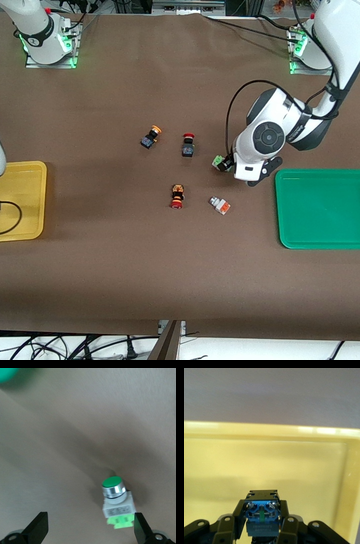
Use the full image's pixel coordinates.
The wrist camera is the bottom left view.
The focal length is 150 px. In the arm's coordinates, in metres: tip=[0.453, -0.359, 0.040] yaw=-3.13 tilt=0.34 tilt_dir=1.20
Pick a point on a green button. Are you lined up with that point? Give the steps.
Green button: pixel (115, 502)
Spot straight below the gripper: (97, 491)
Error right in the image ≈ 0.026 m
Error up in the image ≈ 0.001 m
Image right, in the arm's axes = (cos(yaw), sin(yaw)) = (cos(-3.13), sin(-3.13)) = (-1.000, -0.012)
Image up, in the arm's axes = (-sin(yaw), cos(yaw)) = (0.012, -1.000)
Move = error right × image right + error up × image up = 0.026 × (-1.000, -0.012) + 0.001 × (0.012, -1.000) = (-0.026, -0.001) m
Goal = tip + move = (0.453, -0.359) + (-0.026, -0.001) = (0.427, -0.360) m
Length of the move = √((-0.026)² + (-0.001)²) = 0.026 m
Lined up (within 0.02 m)? 0.026 ≥ 0.02, so no
